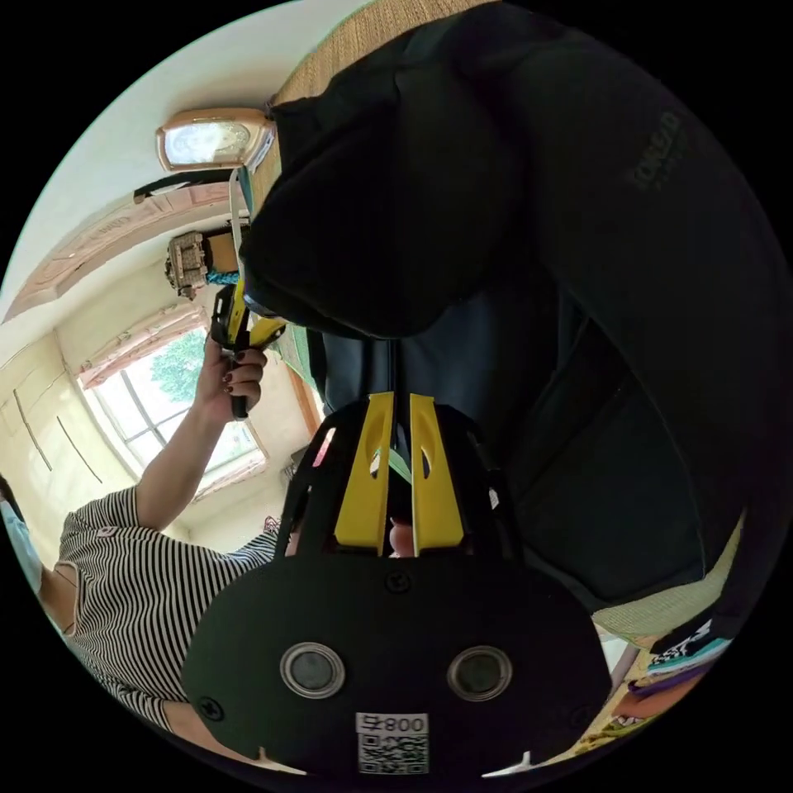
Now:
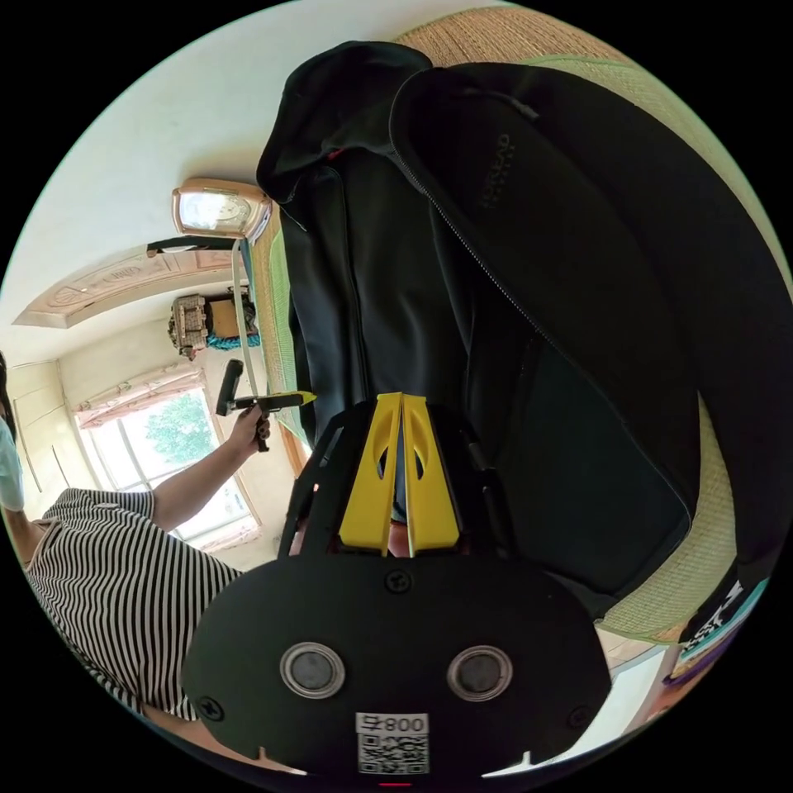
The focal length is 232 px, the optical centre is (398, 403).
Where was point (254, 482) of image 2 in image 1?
[259, 414]
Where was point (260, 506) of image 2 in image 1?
[267, 438]
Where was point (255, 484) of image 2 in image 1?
[261, 416]
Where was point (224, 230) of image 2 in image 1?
[219, 160]
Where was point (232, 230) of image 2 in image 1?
[228, 159]
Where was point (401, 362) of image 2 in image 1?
[464, 360]
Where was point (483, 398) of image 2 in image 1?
[579, 458]
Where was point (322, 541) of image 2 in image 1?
on the gripper
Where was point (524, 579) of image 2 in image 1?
on the gripper
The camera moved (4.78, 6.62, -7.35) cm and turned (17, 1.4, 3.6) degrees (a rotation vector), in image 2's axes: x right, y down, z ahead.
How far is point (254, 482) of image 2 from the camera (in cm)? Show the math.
Same point in image 1: (259, 414)
Lens distortion: too large to triangulate
Depth ~ 301.3 cm
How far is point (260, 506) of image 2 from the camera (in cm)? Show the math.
Same point in image 1: (267, 438)
Lens distortion: too large to triangulate
Depth ~ 316.4 cm
